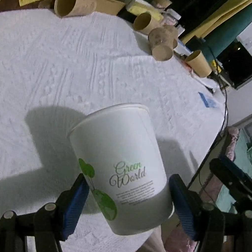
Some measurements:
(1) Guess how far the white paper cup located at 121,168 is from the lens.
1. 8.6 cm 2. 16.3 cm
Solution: 1. 8.6 cm
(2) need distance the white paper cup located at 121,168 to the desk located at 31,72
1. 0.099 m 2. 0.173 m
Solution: 2. 0.173 m
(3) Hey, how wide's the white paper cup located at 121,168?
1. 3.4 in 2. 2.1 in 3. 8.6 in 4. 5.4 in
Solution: 2. 2.1 in
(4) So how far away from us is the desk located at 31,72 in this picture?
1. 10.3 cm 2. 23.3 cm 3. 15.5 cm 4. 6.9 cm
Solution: 3. 15.5 cm
